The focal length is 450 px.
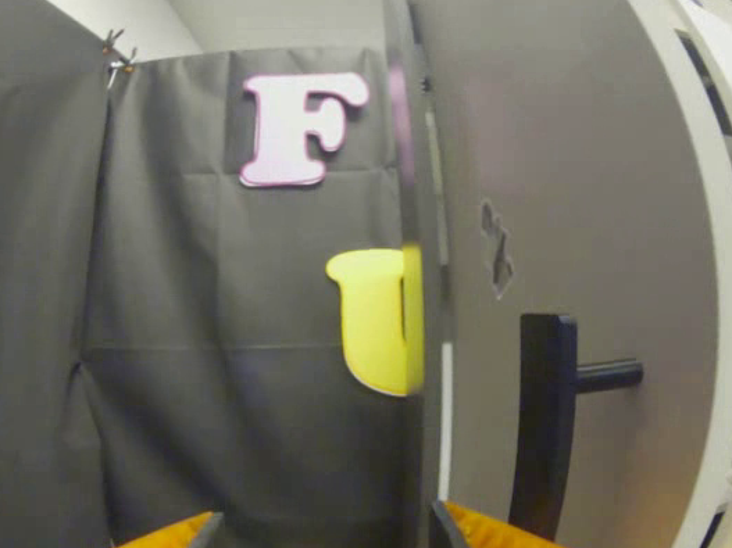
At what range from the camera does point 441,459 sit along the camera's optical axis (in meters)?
0.31

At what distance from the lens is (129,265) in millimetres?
789

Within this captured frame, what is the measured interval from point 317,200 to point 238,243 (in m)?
0.19

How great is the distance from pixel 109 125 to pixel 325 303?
0.69 m

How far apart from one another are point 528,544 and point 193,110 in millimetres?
1048

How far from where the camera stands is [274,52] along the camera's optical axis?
0.97 m

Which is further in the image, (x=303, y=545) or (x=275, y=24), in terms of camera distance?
(x=275, y=24)

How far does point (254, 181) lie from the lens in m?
0.88

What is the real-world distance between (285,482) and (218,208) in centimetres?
63.3

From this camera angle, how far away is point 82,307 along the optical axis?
29.38 inches

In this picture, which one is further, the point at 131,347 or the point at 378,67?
the point at 378,67

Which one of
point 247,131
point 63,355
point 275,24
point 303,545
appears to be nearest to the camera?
point 63,355

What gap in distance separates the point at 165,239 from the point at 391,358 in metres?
0.51

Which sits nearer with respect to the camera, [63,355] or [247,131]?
[63,355]

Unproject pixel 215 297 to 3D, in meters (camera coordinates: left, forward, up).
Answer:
(0.284, 0.807, -0.050)

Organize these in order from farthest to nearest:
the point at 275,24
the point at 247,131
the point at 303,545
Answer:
the point at 275,24
the point at 247,131
the point at 303,545

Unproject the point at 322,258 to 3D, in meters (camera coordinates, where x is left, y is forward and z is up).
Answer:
(0.083, 0.853, 0.034)

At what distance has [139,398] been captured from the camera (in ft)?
2.41

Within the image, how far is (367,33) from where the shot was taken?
2.56 m

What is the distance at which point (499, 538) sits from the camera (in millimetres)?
108

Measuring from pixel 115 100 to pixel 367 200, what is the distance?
673 millimetres

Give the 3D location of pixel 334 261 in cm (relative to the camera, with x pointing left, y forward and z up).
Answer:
(6.1, 85.2, 2.7)

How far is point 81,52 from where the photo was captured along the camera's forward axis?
0.75 meters
